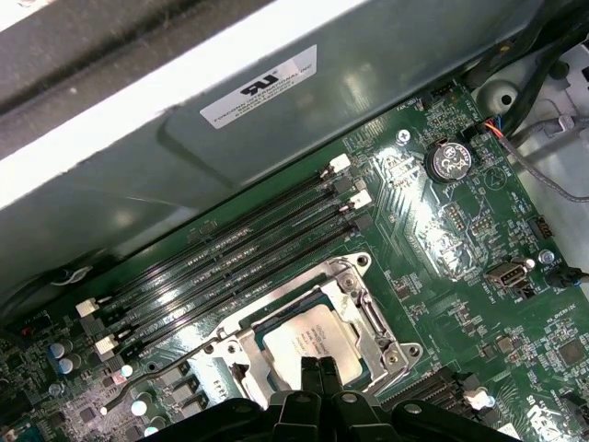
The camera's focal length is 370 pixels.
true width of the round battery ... 1 in
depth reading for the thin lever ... 8 in
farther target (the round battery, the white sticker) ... the round battery
